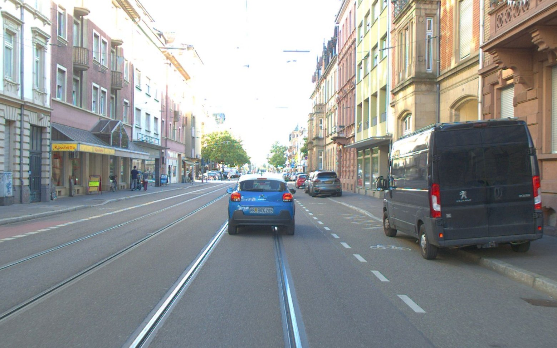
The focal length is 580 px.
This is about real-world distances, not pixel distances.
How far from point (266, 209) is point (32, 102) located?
57.5 ft

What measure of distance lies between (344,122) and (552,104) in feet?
124

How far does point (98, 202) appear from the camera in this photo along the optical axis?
95.3 feet

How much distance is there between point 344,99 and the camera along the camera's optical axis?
5101cm

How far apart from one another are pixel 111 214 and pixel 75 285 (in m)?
14.3

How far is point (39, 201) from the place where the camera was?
1123 inches

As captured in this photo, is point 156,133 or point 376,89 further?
point 156,133

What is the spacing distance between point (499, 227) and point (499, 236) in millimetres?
160

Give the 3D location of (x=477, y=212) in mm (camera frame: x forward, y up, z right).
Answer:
(10440, -668, 3599)

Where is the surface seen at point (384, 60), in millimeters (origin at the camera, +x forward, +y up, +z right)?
(33700, 6334, 6213)

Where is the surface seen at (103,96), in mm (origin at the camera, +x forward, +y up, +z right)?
(39595, 5062, -11954)

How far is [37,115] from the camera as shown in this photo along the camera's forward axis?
27.4m

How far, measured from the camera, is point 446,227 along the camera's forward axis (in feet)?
34.2

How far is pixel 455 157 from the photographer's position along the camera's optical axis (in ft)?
34.6

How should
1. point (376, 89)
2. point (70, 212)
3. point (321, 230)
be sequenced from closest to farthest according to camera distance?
point (321, 230) → point (70, 212) → point (376, 89)

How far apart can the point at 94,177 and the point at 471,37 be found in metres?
24.0

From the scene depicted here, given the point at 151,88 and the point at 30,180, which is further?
the point at 151,88

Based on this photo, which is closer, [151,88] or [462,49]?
[462,49]

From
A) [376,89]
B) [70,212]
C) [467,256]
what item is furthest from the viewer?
[376,89]

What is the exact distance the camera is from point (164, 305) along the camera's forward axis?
6.76 meters

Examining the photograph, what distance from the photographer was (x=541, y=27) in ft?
41.0

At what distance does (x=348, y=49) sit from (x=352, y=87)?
14.7ft

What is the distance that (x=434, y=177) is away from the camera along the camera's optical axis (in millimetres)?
10544
